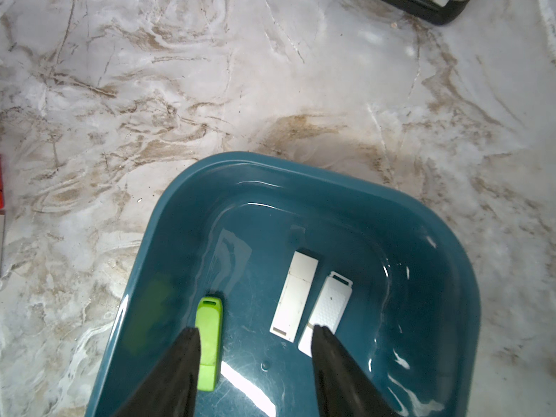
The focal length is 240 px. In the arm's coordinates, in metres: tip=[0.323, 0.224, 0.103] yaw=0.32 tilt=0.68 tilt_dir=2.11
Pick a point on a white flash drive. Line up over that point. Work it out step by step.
White flash drive: at (336, 290)
Where the gripper would land: (276, 301)
Error right in the image ≈ 0.041 m
Error up in the image ≈ 0.009 m
Image right, in the arm's axes = (cos(yaw), sin(yaw)) = (cos(0.32), sin(0.32)) = (0.949, 0.315)
Image up, in the arm's axes = (-sin(yaw), cos(yaw)) = (-0.315, 0.949)
Move = error right · image right + error up · image up = 0.041 · (0.949, 0.315) + 0.009 · (-0.315, 0.949) = (0.036, 0.021) m
New position = tip + move = (0.323, 0.224) + (0.036, 0.021) = (0.359, 0.245) m
Distance to move = √(0.036² + 0.021²) = 0.042 m
Already lined up (within 0.02 m)? 0.042 ≥ 0.02, so no
